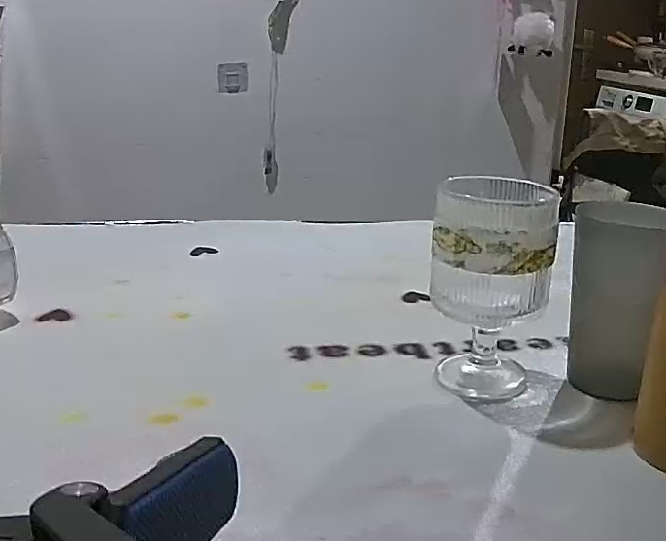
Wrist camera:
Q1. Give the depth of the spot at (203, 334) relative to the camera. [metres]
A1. 0.506

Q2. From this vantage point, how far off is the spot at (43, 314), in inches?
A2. 20.9

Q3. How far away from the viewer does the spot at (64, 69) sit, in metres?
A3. 1.284

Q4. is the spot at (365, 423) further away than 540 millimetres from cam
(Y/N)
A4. N

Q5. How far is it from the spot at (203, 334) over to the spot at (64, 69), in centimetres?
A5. 98.3

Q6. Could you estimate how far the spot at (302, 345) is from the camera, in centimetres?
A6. 49.3

